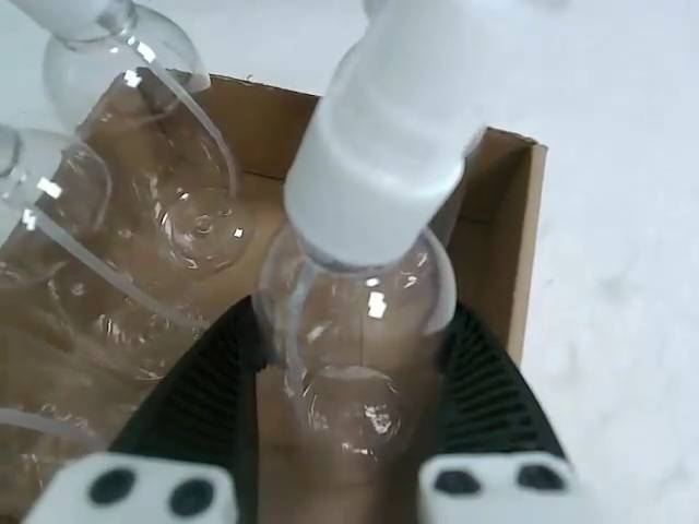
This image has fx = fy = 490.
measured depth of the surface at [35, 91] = 26.3 centimetres
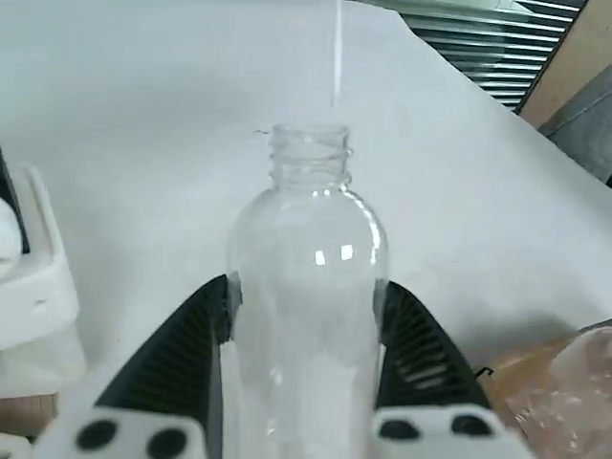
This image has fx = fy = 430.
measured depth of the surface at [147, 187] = 29.7 centimetres
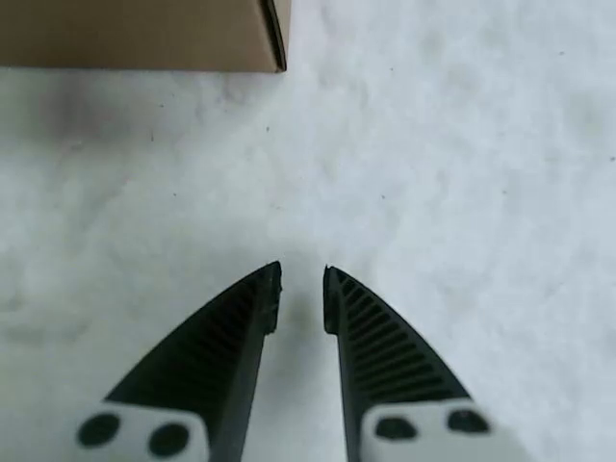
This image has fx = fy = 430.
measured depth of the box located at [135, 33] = 14.8 centimetres
